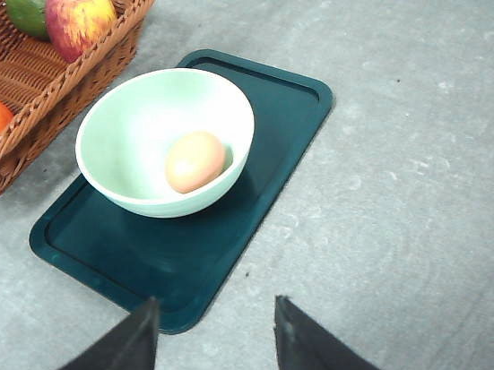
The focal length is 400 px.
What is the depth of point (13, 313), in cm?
30.7
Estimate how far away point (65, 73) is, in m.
0.35
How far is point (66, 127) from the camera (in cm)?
40.3
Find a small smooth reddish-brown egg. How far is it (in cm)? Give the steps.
Position in the image: (195, 157)
Edges: (166, 174), (223, 145)
Size in pixels = √((223 − 166)² + (174 − 145)²) = 64 px
Actual size ≈ 5.0 cm
Distance = focal length × actual size ÷ size in pixels = 400 × 5.0 ÷ 64 = 31.2 cm
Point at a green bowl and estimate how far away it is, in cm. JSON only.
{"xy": [130, 129], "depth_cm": 34.0}
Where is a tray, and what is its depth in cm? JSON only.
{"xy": [128, 255], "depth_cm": 31.8}
